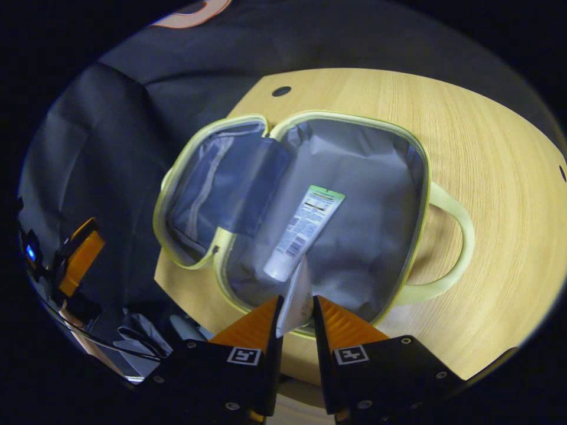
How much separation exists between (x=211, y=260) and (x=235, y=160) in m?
0.201

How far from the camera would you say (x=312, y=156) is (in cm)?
29.7

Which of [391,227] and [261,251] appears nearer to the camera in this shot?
[391,227]

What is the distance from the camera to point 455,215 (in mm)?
150

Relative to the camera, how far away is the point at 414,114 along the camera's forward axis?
245mm

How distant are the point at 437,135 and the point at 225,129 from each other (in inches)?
15.31

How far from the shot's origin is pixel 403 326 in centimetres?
17.3

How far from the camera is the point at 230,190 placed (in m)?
0.318

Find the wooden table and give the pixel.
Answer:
[505, 177]

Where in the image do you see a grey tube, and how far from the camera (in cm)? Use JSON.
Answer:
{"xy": [297, 293], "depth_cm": 11.9}

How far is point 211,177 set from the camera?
0.337 m

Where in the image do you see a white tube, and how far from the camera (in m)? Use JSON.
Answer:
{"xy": [301, 226], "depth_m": 0.264}

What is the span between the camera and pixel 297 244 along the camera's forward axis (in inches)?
10.18

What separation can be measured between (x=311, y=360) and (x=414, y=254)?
23.7cm

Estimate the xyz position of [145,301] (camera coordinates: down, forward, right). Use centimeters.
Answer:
(46.9, 63.3, -67.0)

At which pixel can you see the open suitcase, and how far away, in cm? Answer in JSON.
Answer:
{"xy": [422, 177], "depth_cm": 17.6}

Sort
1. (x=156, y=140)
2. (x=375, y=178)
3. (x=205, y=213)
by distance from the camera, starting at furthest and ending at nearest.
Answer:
(x=156, y=140)
(x=205, y=213)
(x=375, y=178)

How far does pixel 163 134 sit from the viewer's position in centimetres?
60.6

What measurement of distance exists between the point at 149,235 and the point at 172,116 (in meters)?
0.604

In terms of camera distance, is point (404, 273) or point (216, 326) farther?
point (216, 326)

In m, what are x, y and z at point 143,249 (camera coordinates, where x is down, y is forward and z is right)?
(0.190, 0.711, -0.667)
